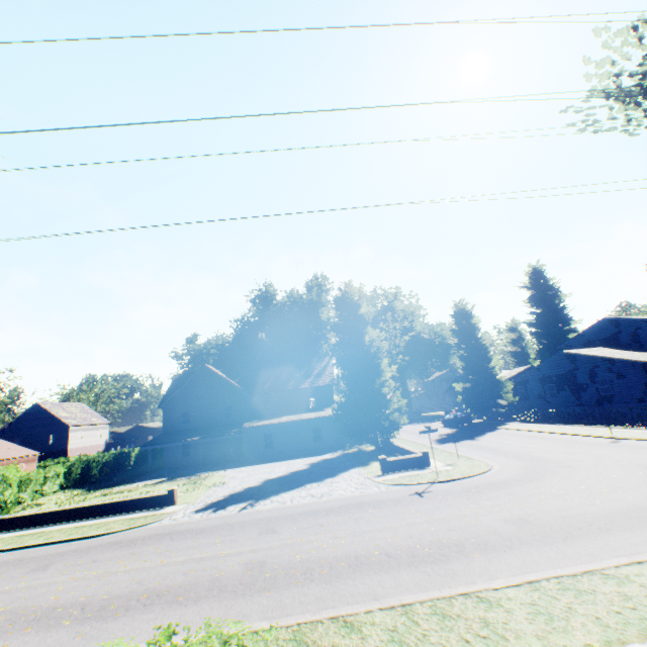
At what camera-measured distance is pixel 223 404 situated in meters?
38.5

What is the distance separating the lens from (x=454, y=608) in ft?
20.2

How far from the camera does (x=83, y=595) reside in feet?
29.3

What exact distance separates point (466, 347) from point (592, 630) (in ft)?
132

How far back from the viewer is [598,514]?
963cm

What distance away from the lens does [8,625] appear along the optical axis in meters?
7.96

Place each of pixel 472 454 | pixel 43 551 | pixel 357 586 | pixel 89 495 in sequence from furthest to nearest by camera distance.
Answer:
1. pixel 89 495
2. pixel 472 454
3. pixel 43 551
4. pixel 357 586

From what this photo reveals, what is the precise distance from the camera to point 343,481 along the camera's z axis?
1831 centimetres

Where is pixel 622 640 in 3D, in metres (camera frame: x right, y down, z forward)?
(4.53, 4.81, 4.91)

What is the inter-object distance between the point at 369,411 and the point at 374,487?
11808 millimetres

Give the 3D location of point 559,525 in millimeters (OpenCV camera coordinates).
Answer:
(6767, 5781, 9273)

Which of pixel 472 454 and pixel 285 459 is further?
pixel 285 459

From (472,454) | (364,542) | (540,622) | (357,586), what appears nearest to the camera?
(540,622)

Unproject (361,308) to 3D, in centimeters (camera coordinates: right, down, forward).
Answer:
(367, -142, 3130)

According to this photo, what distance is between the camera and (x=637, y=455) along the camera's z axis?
15.4 m

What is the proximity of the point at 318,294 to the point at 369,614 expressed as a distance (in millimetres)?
50423

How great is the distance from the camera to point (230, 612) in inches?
285

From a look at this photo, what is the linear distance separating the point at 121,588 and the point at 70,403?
63826 millimetres

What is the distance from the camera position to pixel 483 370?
133 ft

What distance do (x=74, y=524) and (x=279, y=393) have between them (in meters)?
23.7

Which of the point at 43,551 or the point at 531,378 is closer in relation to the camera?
the point at 43,551

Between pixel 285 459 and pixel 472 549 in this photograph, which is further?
pixel 285 459

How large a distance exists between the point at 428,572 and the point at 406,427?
42.1 meters
